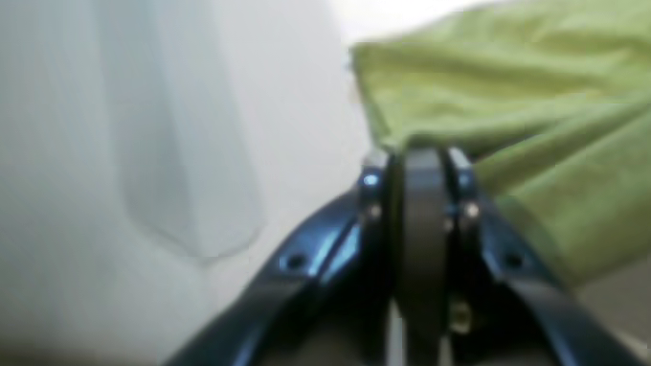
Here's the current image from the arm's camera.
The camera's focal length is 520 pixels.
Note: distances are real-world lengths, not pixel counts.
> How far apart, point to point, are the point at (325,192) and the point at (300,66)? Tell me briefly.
Around 12.8 cm, point to point.
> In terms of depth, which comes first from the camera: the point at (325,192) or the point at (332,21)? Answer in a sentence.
The point at (325,192) is nearer.
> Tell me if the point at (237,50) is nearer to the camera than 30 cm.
no
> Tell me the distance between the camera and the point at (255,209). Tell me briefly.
Somewhere near 43.1 cm.
